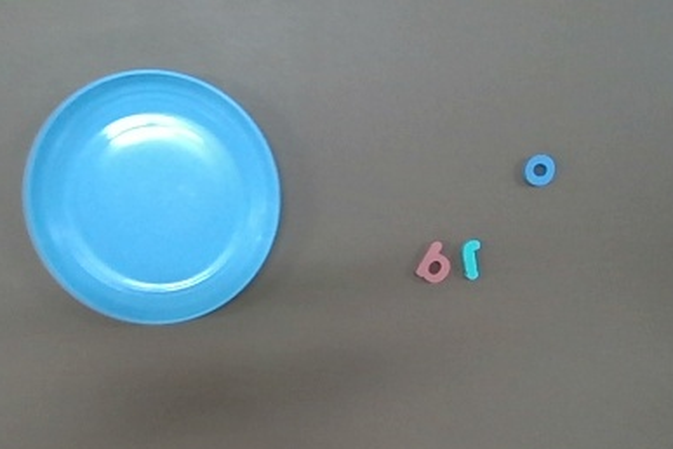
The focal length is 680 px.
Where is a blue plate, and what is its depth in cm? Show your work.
Pixel: (152, 199)
Edges: (23, 196), (279, 196)
Size in the image = 279 - 23 = 256 px
Actual size ≈ 19.7 cm
Distance from the camera = focal length · actual size / size in the image = 680 · 19.7 / 256 = 52.3 cm
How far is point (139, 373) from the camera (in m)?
0.58
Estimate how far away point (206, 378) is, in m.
0.58
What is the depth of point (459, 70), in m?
0.53
